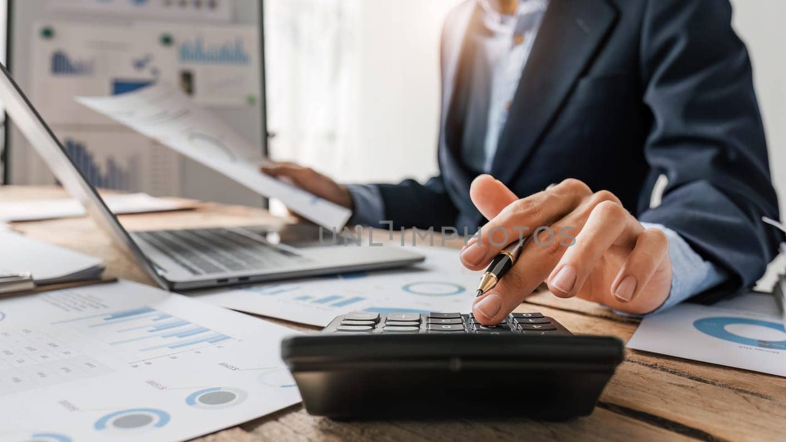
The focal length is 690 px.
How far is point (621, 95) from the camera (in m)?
0.82
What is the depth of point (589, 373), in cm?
28.1
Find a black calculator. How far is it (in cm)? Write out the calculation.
Location: (450, 368)
Edges: (284, 360), (613, 368)
Size in pixels = sqrt((613 - 284)^2 + (368 - 360)^2) = 329 px
Real size ≈ 13.4 cm
Distance = focal length * real size / size in pixels = 690 * 13.4 / 329 = 28.1 cm
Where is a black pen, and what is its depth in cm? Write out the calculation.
Location: (499, 267)
Edges: (476, 296), (521, 239)
Size in pixels = sqrt((521 - 476)^2 + (296 - 239)^2) = 73 px
Real size ≈ 3.9 cm
Distance = focal length * real size / size in pixels = 690 * 3.9 / 73 = 36.9 cm
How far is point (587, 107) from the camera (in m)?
0.83
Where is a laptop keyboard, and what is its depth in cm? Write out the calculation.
Location: (218, 250)
Edges: (132, 234), (298, 259)
Size in pixels = sqrt((298 - 132)^2 + (259 - 234)^2) = 168 px
Real size ≈ 14.6 cm
Distance = focal length * real size / size in pixels = 690 * 14.6 / 168 = 60.0 cm
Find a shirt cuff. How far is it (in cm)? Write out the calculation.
Location: (686, 270)
Edges: (660, 224), (697, 294)
Size in pixels = sqrt((697 - 660)^2 + (294 - 224)^2) = 79 px
Real size ≈ 5.5 cm
Distance = focal length * real size / size in pixels = 690 * 5.5 / 79 = 48.0 cm
